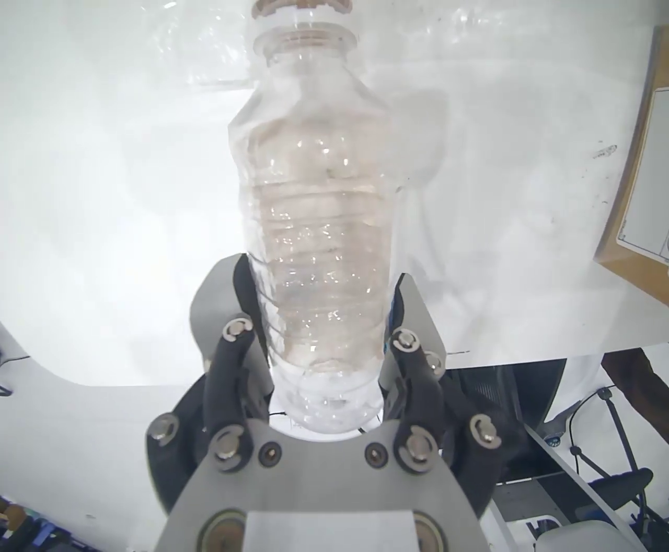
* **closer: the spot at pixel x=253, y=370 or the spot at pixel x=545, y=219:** the spot at pixel x=253, y=370
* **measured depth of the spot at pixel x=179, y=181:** 12.5cm
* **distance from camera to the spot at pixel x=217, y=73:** 10.2cm
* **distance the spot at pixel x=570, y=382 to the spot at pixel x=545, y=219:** 72.6cm
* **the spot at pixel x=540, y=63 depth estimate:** 9.5cm
